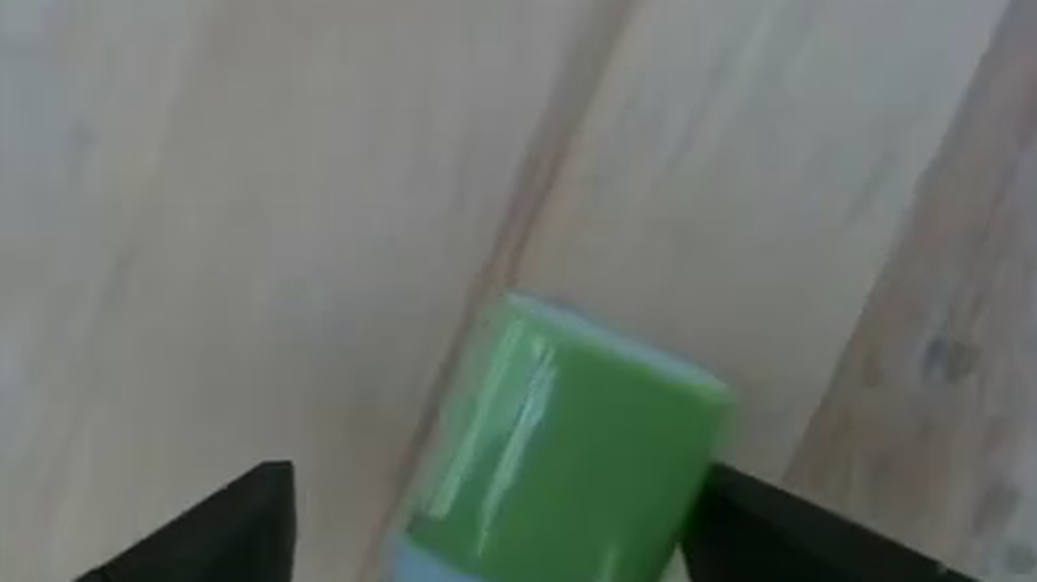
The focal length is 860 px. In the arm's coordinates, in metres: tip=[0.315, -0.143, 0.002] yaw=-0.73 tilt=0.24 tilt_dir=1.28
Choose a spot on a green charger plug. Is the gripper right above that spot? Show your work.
Green charger plug: pixel (564, 503)
Where the gripper would land: (482, 489)
Error right in the picture ≈ 0.009 m
Error up in the picture ≈ 0.004 m
Picture right, in the arm's axes = (cos(yaw), sin(yaw)) = (cos(-0.73), sin(-0.73)) = (0.745, -0.667)
Picture up, in the arm's axes = (-sin(yaw), cos(yaw)) = (0.667, 0.745)
Move = error right × picture right + error up × picture up = 0.009 × (0.745, -0.667) + 0.004 × (0.667, 0.745) = (0.009, -0.003) m
New position = tip + move = (0.315, -0.143) + (0.009, -0.003) = (0.324, -0.146) m
Length of the move = √(0.009² + (-0.003)²) = 0.009 m
Lined up (within 0.02 m)? 0.009 < 0.02, so yes
